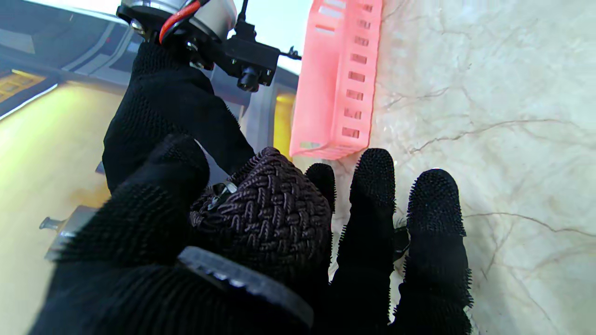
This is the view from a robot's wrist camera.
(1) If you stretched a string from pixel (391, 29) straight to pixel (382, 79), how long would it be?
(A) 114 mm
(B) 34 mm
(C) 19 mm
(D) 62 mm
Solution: (D) 62 mm
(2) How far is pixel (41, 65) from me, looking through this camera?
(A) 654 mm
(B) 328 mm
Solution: (A) 654 mm
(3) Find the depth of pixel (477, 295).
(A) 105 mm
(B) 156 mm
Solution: (B) 156 mm
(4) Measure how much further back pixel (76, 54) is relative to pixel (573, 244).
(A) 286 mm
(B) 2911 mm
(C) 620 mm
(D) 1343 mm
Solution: (C) 620 mm
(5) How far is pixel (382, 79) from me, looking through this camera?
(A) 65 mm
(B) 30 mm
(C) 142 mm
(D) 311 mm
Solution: (D) 311 mm
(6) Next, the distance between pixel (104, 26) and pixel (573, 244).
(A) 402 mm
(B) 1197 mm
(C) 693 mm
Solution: (B) 1197 mm
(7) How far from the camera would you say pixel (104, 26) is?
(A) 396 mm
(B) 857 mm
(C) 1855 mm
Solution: (B) 857 mm
